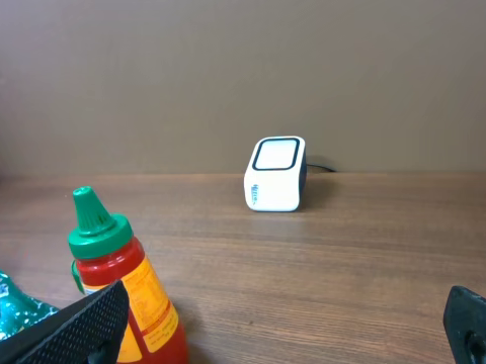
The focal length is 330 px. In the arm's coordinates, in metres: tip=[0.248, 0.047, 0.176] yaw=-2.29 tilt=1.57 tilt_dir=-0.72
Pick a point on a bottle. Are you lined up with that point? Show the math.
Bottle: at (117, 273)
Spot straight below the gripper: below the picture
Error right in the picture: about -0.124 m
Error up in the picture: about 0.103 m
Picture right, in the arm's axes = (cos(yaw), sin(yaw)) = (cos(-2.29), sin(-2.29)) = (-0.659, -0.752)
Picture up, in the arm's axes = (-sin(yaw), cos(yaw)) = (0.752, -0.659)
Move = error right * picture right + error up * picture up = -0.124 * (-0.659, -0.752) + 0.103 * (0.752, -0.659) = (0.159, 0.025) m
Target = tip + move = (0.248, 0.047) + (0.159, 0.025) = (0.407, 0.072) m
Length of the move = sqrt(0.159^2 + 0.025^2) = 0.161 m
Lined up (within 0.02 m)? 0.161 >= 0.02, so no
